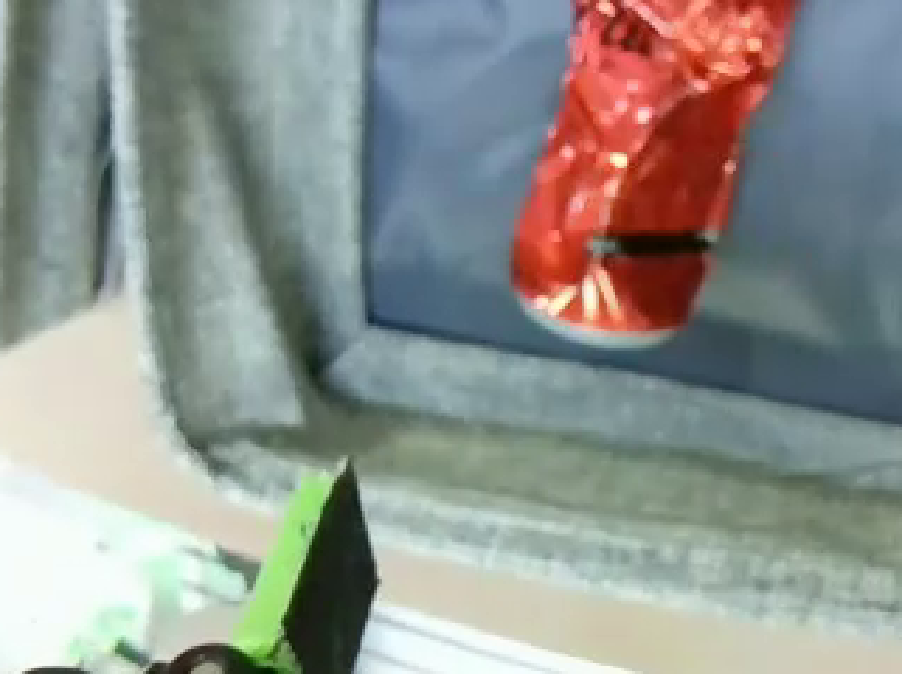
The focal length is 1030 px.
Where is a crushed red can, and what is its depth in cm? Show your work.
Location: (650, 99)
Endpoints: (565, 84), (744, 133)
Apparent size = √((744 - 565)² + (133 - 84)²) = 186 px
Physical size ≈ 4.8 cm
Depth = focal length · physical size / apparent size = 1030 · 4.8 / 186 = 26.6 cm
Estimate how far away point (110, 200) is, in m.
0.355
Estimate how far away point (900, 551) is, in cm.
26.7
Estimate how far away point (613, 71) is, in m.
0.260
